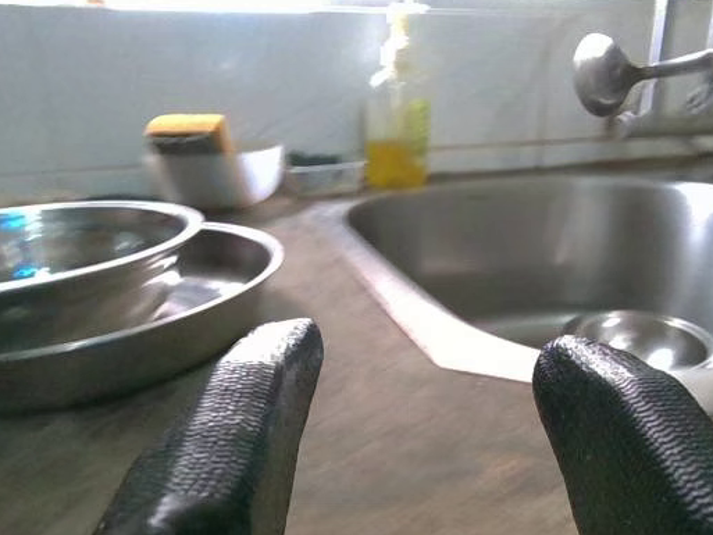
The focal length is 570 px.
Input: How distant is the surface at (619, 406) from the surface at (435, 460)?
Output: From the surface at (435, 460) to the surface at (619, 406) it is 11.0cm.
Input: What distance is the surface at (658, 246) from the camera at?
Output: The estimated depth of the surface at (658, 246) from the camera is 64.0cm.
Input: farther from camera: the surface at (435, 460) or the surface at (545, 307)?
Output: Of the surface at (435, 460) and the surface at (545, 307), the one sitting further away is the surface at (545, 307).
